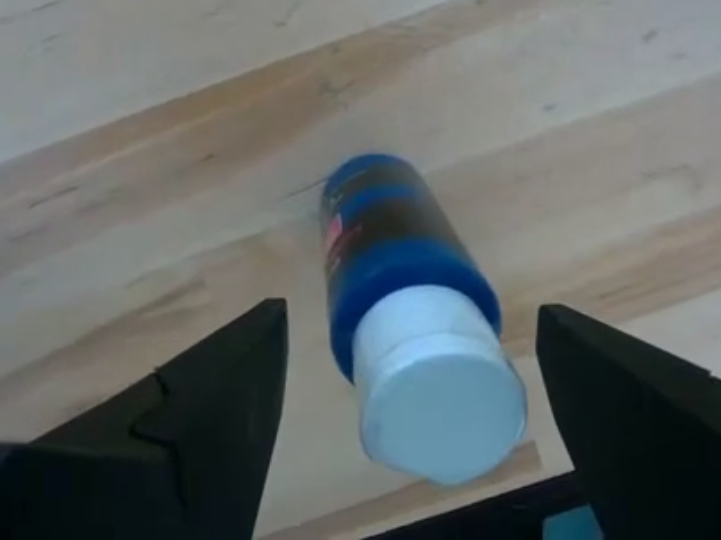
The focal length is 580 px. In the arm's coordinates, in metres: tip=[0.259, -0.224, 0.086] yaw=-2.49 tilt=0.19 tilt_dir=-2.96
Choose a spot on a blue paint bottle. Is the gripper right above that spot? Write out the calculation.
Blue paint bottle: pixel (414, 307)
Going straight down, the gripper lands at: (415, 324)
Error right in the image ~ -0.002 m
Error up in the image ~ 0.009 m
Image right, in the arm's axes = (cos(yaw), sin(yaw)) = (cos(-2.49), sin(-2.49)) = (-0.795, -0.606)
Image up, in the arm's axes = (-sin(yaw), cos(yaw)) = (0.606, -0.795)
Move = error right * image right + error up * image up = -0.002 * (-0.795, -0.606) + 0.009 * (0.606, -0.795) = (0.007, -0.006) m
Target = tip + move = (0.259, -0.224) + (0.007, -0.006) = (0.266, -0.230) m
Distance to move = sqrt(0.007**2 + (-0.006)**2) = 0.009 m
Lined up (within 0.02 m)? 0.009 < 0.02, so yes
